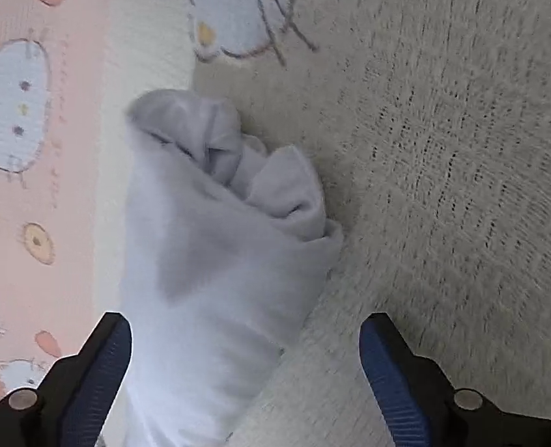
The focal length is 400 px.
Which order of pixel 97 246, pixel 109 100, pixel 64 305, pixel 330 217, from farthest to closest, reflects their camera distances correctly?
pixel 64 305
pixel 97 246
pixel 109 100
pixel 330 217

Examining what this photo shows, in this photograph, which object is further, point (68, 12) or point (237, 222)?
point (68, 12)

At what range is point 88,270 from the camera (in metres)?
0.381

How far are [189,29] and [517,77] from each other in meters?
0.151

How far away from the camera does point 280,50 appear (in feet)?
0.434

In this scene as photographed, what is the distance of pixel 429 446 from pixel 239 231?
0.087 metres

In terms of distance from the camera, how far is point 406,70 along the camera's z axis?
0.099m

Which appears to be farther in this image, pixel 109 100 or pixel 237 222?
pixel 109 100

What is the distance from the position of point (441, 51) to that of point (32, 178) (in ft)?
1.648

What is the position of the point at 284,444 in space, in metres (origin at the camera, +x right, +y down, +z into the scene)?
(0.006, 0.105, 0.170)

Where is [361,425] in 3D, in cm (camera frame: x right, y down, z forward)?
(3.3, 7.5, 13.2)

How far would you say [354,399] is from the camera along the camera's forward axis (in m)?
0.133

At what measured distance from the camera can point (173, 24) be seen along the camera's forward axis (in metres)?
0.185

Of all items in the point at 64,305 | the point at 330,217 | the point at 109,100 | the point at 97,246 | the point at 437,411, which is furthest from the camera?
the point at 64,305

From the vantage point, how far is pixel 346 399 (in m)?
0.136

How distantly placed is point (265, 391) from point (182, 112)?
0.127 meters

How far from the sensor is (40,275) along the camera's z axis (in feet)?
1.751

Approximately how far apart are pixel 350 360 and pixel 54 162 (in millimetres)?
425

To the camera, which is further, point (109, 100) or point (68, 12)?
point (68, 12)

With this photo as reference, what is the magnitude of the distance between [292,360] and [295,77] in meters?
0.108

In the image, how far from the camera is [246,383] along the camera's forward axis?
0.532ft

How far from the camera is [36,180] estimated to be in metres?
0.446

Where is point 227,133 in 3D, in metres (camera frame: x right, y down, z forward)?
(-0.017, -0.033, 0.143)
